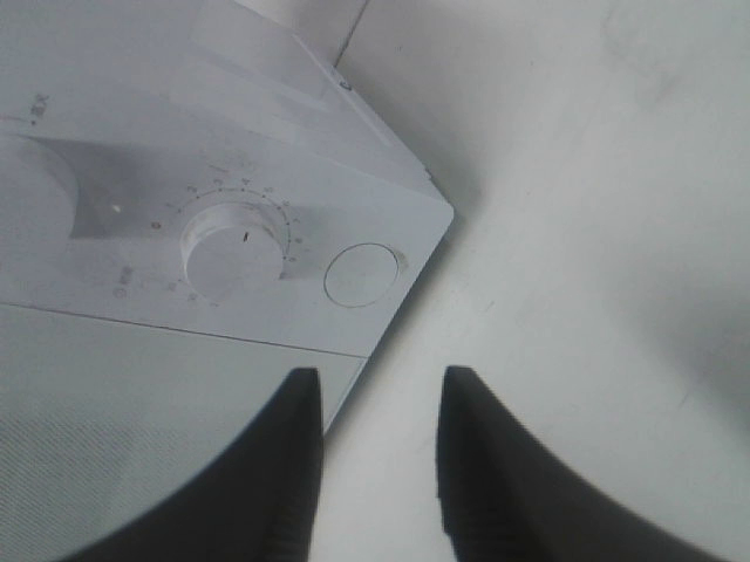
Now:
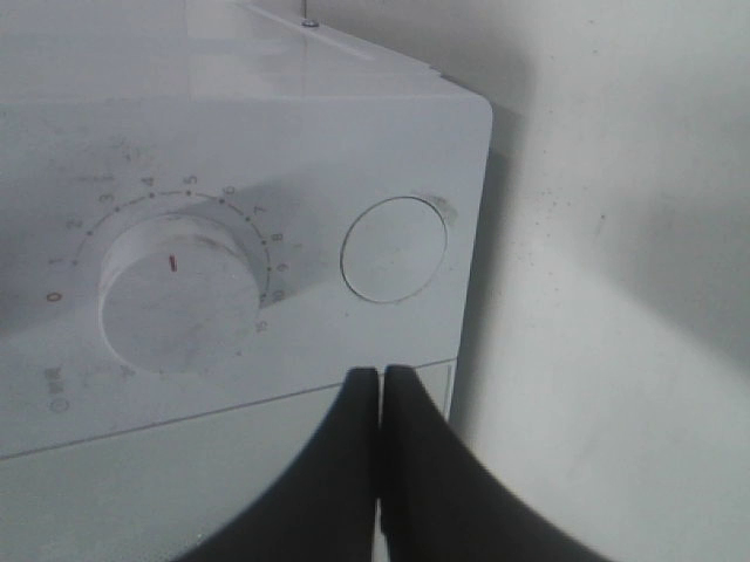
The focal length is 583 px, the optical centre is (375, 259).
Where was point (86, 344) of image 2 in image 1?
[157, 261]
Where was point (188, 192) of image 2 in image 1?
[263, 196]
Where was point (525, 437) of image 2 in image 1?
[391, 425]
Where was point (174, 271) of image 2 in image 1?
[244, 241]
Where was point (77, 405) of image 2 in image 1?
[130, 297]
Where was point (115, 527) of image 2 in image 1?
[103, 387]
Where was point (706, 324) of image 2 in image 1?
[521, 382]
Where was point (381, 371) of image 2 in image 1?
[318, 348]
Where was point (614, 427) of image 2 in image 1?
hidden
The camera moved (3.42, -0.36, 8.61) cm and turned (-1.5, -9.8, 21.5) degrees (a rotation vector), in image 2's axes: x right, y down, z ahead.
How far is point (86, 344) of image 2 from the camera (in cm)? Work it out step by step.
In image 1: (157, 261)
Lens distortion: small
Without the rotation = (157, 261) rotated by (1.5, 9.8, -21.5) degrees = (275, 304)
Shift in x = 275 - 86 = 189 px
Pixels from centre = 275 - 375 = -100 px
Depth = (focal length * move right - pixels from centre * move ahead) / shift = (583 * 3.42 - (-100) * 8.61) / 189 = (1993.86 - (-861)) / 189 = 2854.86 / 189 = 15.1 cm
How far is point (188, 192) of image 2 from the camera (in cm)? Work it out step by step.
In image 1: (263, 196)
Lens distortion: small
Without the rotation = (263, 196) rotated by (1.5, 9.8, -21.5) degrees = (344, 209)
Shift in x = 344 - 188 = 156 px
Pixels from centre = 344 - 375 = -31 px
Depth = (focal length * move right - pixels from centre * move ahead) / shift = (583 * 3.42 - (-31) * 8.61) / 156 = (1993.86 - (-266.91)) / 156 = 2260.77 / 156 = 14.5 cm
